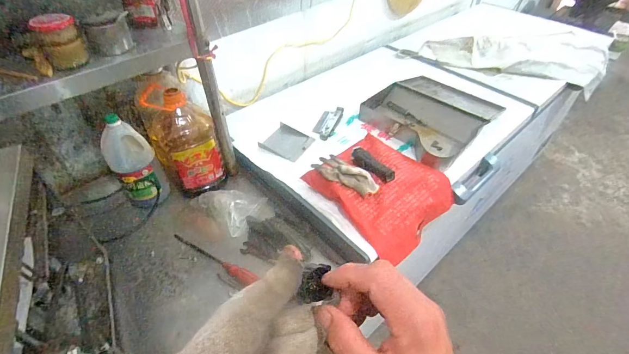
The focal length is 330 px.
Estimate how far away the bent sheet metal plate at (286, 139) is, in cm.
107.3
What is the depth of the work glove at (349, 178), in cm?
89.4
